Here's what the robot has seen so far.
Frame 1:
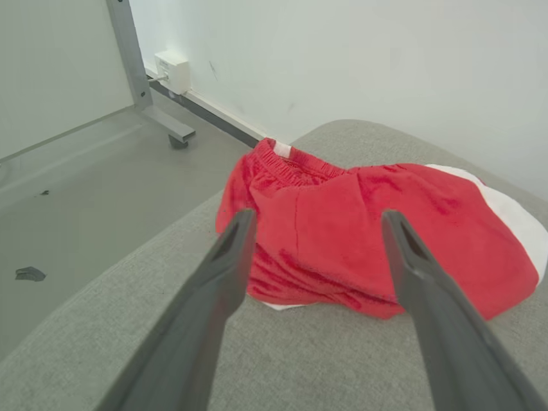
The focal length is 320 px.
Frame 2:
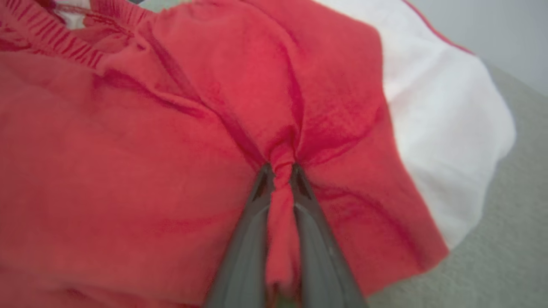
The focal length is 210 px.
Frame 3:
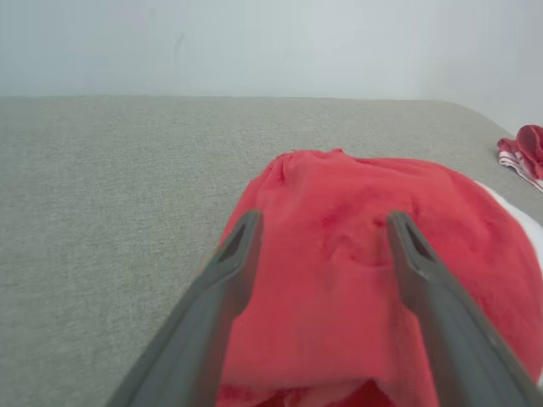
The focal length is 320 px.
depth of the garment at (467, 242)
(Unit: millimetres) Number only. 106
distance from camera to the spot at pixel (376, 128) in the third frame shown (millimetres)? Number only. 355
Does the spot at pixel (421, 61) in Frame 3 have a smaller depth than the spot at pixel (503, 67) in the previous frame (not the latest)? no
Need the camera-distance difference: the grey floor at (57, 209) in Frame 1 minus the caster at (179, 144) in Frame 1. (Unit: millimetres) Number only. -142
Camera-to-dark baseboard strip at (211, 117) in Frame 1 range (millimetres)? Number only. 921
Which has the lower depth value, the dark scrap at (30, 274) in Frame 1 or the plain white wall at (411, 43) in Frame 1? plain white wall
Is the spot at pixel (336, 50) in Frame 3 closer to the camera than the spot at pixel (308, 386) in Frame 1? no
